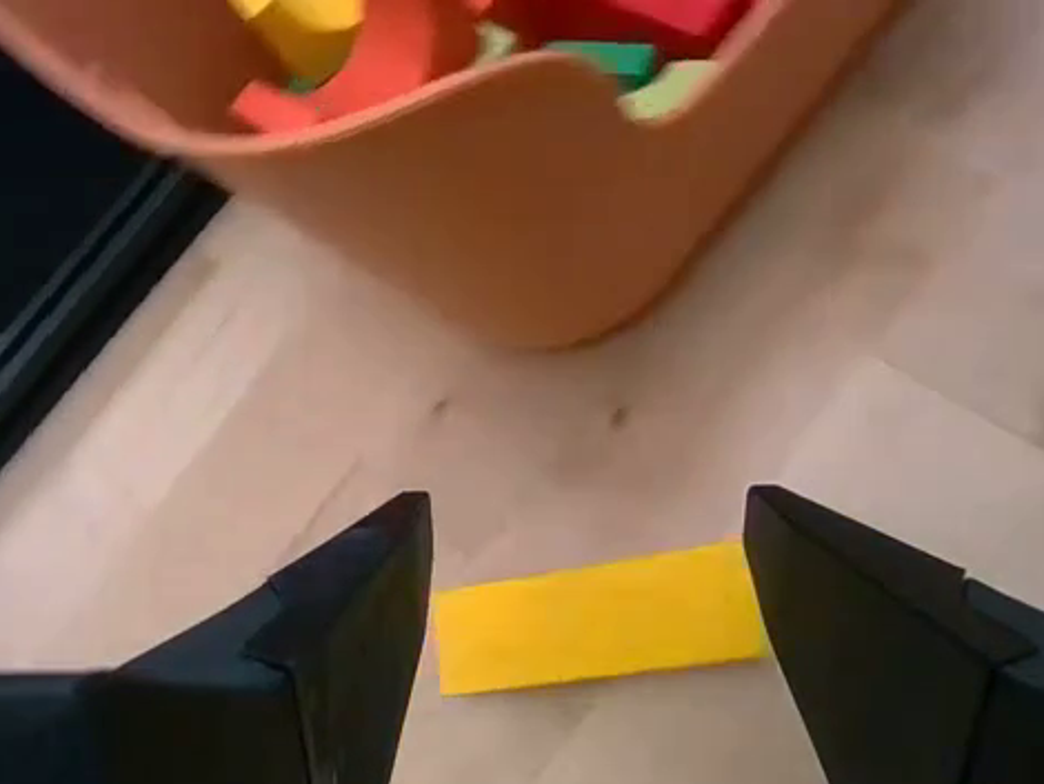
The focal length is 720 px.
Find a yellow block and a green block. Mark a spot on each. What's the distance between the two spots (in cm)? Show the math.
Yellow block: at (647, 614), depth ≈ 15.8 cm
Green block: at (627, 63), depth ≈ 18.1 cm
Gap in the image plane ≈ 13.2 cm
Depth gap = 18.1 - 15.8 = 2.3 cm
Distance = sqrt(gap in the image plane^2 + depth gap^2) = sqrt(13.2^2 + 2.3^2) = 13.4 cm
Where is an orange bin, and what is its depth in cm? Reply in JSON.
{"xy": [527, 207], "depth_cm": 11.7}
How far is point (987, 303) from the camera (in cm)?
16.8
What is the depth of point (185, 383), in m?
0.23
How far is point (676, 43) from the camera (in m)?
0.18
